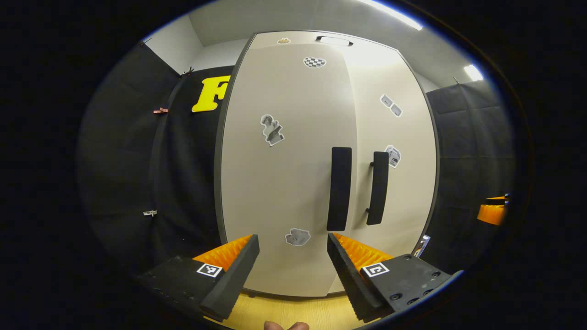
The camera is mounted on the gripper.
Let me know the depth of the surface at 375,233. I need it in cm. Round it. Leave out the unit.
24

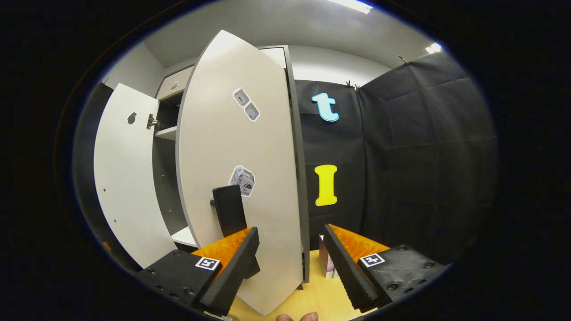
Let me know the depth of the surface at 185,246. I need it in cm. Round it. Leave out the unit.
39

